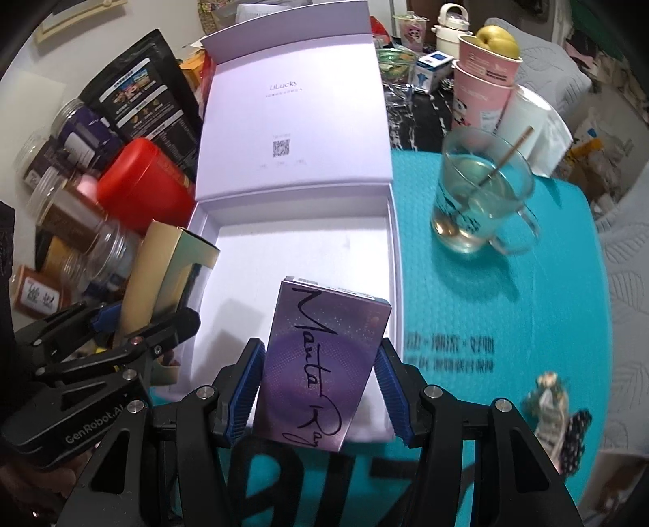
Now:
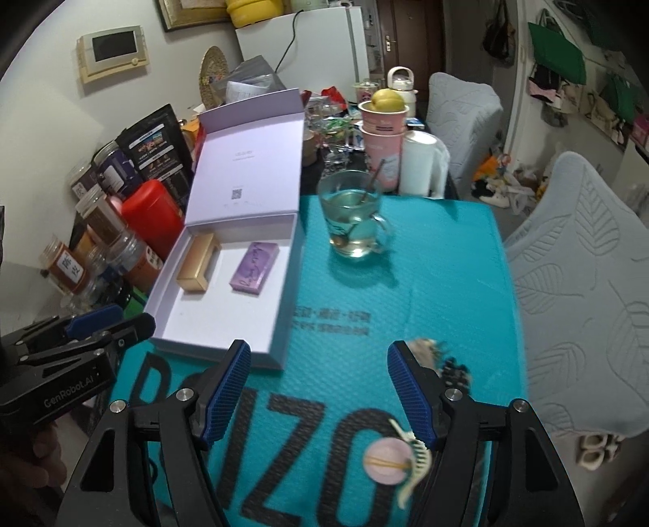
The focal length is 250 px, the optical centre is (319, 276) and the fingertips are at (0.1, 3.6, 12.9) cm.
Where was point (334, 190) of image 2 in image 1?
[453, 154]
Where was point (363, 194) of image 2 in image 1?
[491, 167]
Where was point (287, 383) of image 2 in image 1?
[396, 444]
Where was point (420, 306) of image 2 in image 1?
[540, 326]
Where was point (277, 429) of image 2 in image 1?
[380, 498]
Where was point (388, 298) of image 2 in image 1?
[510, 316]
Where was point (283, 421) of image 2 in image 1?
[388, 488]
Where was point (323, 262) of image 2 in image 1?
[427, 259]
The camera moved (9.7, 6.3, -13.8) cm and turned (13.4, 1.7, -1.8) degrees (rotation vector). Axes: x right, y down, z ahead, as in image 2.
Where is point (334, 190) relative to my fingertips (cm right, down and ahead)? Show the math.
In image 1: (453, 154)
Lens distortion: too large to triangulate
Depth ~ 34.1 cm
Right of the camera ~ 2.1 cm
Down from the camera ~ -12.3 cm
From the fingertips = (right, down, depth) - fingertips = (2.1, -12.3, 34.1) - (0.1, 3.6, 12.9) = (2.0, -15.9, 21.2) cm
Between the fingers? no
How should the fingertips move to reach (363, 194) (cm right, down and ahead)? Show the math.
In image 1: (491, 167)
Lens distortion: too large to triangulate
Depth ~ 33.8 cm
Right of the camera ~ 6.3 cm
Down from the camera ~ -11.7 cm
From the fingertips = (right, down, depth) - fingertips = (6.3, -11.7, 33.8) - (0.1, 3.6, 12.9) = (6.2, -15.3, 20.9) cm
Between the fingers? no
